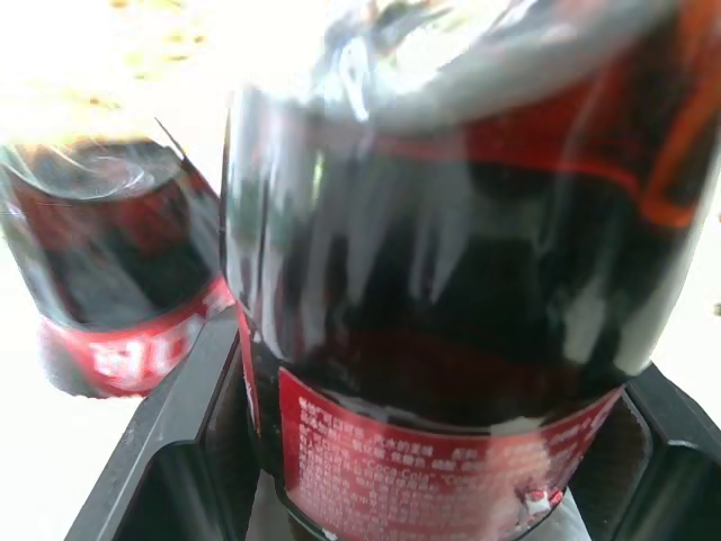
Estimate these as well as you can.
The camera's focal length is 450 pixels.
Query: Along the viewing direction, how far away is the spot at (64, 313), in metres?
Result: About 0.100 m from the camera.
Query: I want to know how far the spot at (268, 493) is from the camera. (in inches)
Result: I'd estimate 3.1 in.
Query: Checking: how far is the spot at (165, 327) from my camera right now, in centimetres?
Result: It's about 10.5 cm away.
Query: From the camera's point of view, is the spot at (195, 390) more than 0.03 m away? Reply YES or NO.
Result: YES
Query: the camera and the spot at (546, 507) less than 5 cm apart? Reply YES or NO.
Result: NO
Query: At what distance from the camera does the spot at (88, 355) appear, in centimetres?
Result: About 10.3 cm.
